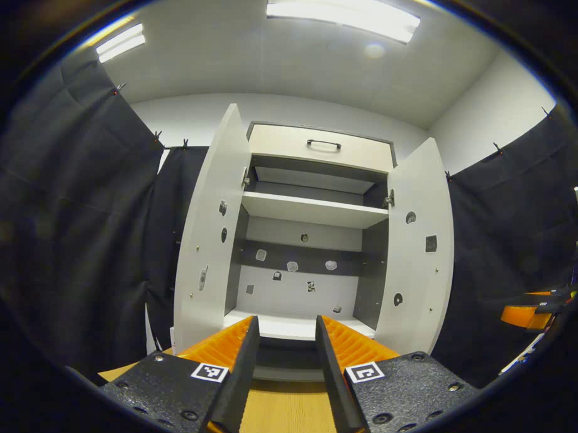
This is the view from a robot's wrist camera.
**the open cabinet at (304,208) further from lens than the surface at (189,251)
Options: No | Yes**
Yes

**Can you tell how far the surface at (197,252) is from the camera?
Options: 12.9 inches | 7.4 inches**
12.9 inches

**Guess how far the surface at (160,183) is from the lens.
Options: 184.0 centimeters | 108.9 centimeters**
108.9 centimeters

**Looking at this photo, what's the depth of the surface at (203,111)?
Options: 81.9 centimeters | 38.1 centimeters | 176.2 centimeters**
176.2 centimeters

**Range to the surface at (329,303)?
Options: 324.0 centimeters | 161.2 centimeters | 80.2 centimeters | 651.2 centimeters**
80.2 centimeters

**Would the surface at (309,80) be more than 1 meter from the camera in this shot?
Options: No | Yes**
Yes

